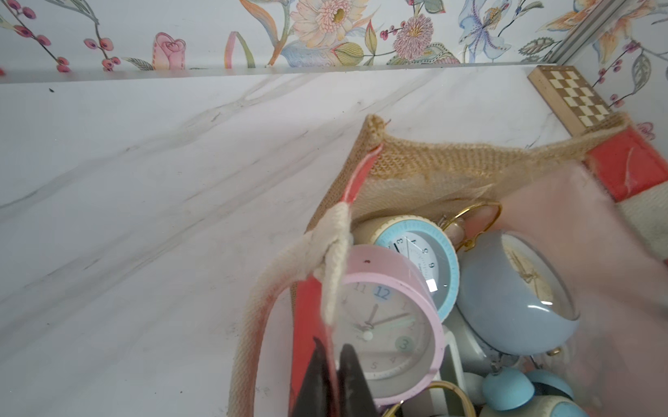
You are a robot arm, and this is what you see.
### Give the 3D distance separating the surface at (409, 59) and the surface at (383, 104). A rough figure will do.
Around 18 centimeters, point to point.

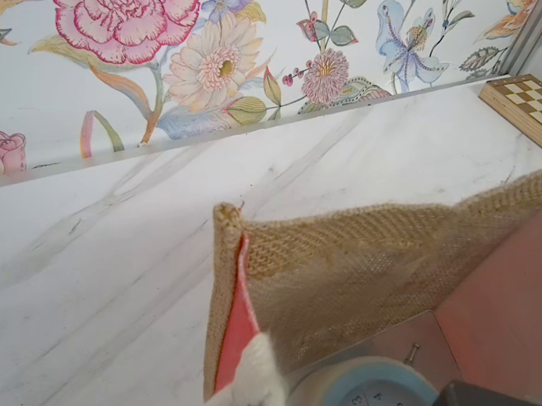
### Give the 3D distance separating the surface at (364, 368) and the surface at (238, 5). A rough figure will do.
Around 44 centimeters, point to point.

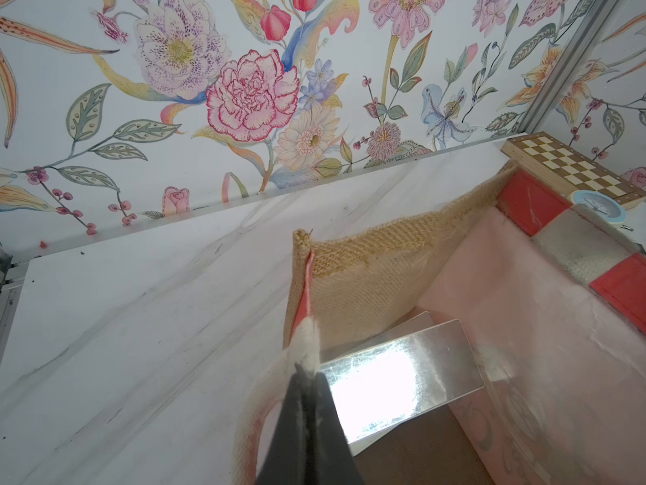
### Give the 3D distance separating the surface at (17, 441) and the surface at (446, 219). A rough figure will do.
Around 44 centimeters, point to point.

